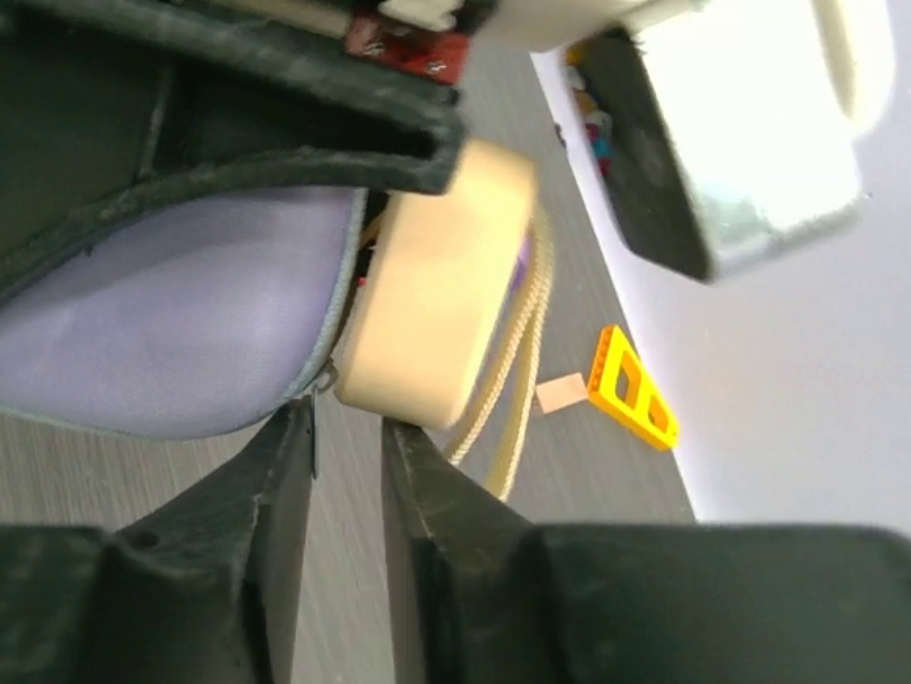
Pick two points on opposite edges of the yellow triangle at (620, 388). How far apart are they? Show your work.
Real span ≈ 11.9 cm
Edges: (596, 349), (657, 448)
Span in pixels = √((657 − 596)² + (448 − 349)²) = 116 px
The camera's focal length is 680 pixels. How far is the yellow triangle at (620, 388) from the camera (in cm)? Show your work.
Distance from the camera = focal length × real span / span in pixels = 680 × 11.9 / 116 = 69.8 cm
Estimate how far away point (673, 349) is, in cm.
71.3
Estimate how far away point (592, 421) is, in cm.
62.1
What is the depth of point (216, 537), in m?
0.078
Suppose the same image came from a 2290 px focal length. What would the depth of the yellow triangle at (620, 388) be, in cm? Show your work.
Distance from the camera = focal length × real span / span in pixels = 2290 × 11.9 / 116 = 234.9 cm
